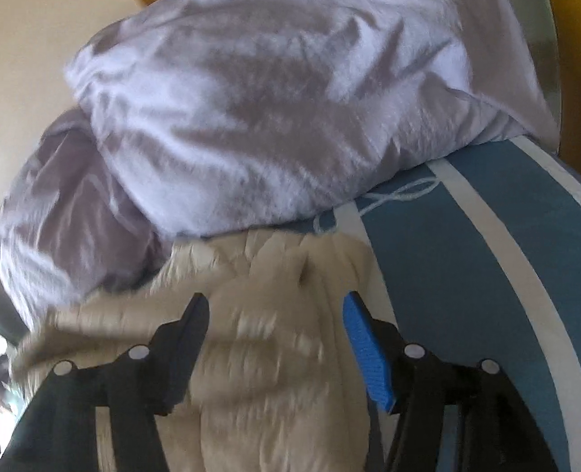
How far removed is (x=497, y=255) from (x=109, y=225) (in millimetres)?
507

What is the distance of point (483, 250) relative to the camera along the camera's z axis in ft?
0.701

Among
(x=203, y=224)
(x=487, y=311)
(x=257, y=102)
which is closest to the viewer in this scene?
(x=487, y=311)

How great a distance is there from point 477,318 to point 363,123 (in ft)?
0.713

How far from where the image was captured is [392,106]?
0.253 meters

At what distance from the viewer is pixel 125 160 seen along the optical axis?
295mm

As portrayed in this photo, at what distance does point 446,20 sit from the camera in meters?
0.174

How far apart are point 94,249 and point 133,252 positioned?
0.071m

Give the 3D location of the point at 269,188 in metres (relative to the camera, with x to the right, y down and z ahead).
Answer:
(-0.023, -0.050, 0.293)

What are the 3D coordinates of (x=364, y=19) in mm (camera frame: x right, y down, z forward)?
(75, -207, 199)

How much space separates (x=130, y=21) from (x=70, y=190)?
0.287 metres

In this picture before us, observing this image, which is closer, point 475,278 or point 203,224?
point 475,278

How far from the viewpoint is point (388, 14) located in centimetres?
18.9

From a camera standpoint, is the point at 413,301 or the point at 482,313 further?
the point at 413,301

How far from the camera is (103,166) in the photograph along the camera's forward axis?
35.2cm

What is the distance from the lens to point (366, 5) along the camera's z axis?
0.191 metres

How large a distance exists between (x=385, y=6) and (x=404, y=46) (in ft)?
0.149

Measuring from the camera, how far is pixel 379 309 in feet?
0.763

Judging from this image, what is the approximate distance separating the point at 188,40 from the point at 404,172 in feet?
0.934

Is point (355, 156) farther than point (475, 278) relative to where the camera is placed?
Yes

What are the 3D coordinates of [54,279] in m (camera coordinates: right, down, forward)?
(-0.448, 0.089, 0.379)

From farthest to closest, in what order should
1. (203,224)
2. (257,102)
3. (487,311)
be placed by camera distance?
(203,224) > (257,102) > (487,311)

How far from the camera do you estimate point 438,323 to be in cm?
19.9
